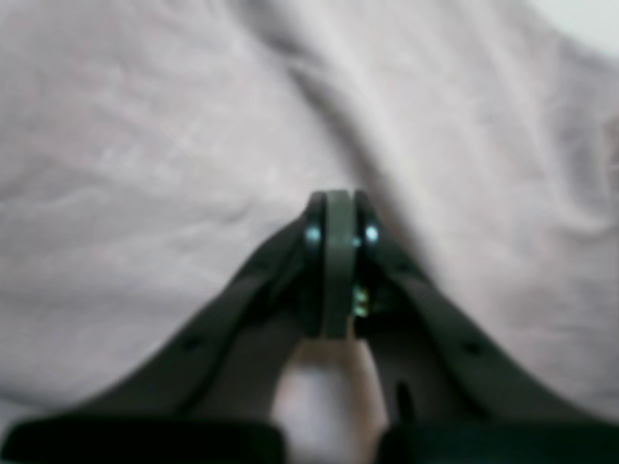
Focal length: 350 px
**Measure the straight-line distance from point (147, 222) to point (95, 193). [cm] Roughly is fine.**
Approx. 2 cm.

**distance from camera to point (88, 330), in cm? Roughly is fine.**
Approx. 12 cm.

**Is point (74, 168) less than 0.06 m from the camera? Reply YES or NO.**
NO.

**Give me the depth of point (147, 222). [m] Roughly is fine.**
Approx. 0.13 m.

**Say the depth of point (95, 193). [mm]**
Approx. 133 mm.

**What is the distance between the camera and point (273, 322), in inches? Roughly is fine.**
Approx. 3 in.

